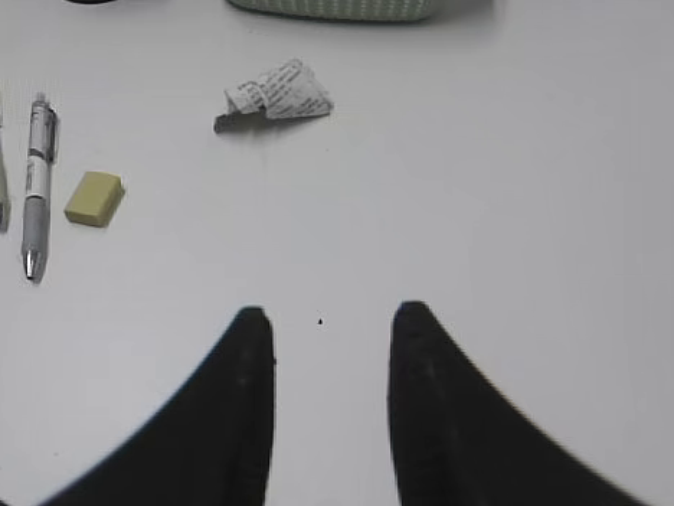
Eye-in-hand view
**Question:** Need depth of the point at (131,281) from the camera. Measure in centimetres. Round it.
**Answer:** Approx. 38 centimetres.

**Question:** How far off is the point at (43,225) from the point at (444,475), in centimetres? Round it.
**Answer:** Approx. 37 centimetres.

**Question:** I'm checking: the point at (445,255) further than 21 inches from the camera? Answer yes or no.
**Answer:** No.

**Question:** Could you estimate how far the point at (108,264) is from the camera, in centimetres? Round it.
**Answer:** Approx. 39 centimetres.

